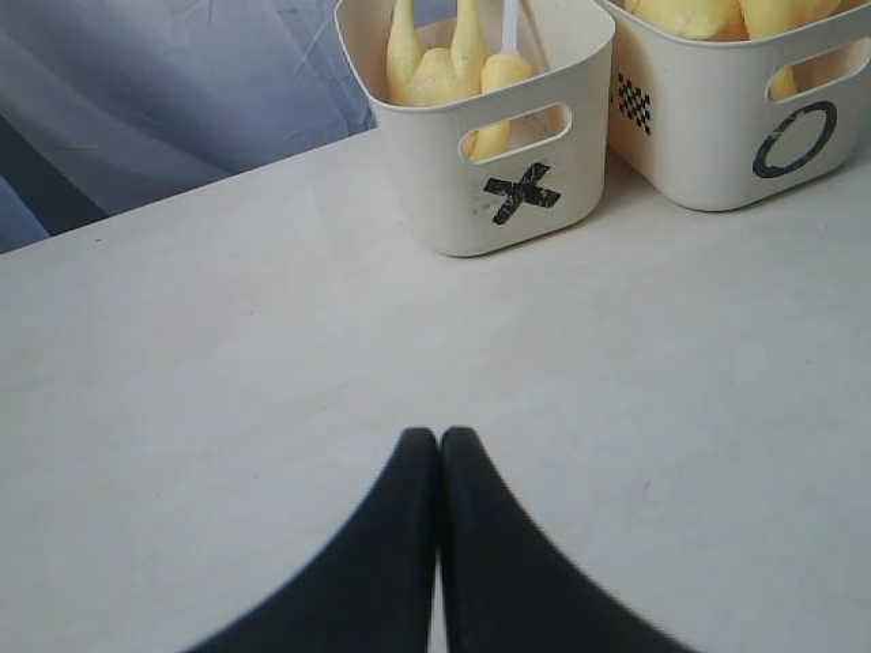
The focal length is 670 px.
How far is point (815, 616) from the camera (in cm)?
31.8
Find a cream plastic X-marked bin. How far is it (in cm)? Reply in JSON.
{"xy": [467, 207], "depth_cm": 48.9}
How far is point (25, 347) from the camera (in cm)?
56.5
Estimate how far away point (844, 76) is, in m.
0.464
